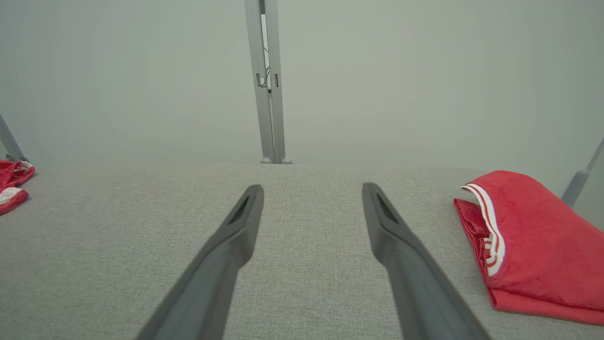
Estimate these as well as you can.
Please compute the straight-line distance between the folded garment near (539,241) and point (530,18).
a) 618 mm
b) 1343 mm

a) 618 mm

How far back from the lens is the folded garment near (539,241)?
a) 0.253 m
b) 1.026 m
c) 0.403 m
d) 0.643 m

a) 0.253 m

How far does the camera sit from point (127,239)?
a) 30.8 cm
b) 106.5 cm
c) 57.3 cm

a) 30.8 cm

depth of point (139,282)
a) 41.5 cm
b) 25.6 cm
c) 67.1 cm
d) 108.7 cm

b) 25.6 cm

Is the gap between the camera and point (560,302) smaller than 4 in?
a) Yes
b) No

b) No

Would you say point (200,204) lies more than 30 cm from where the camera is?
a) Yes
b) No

a) Yes

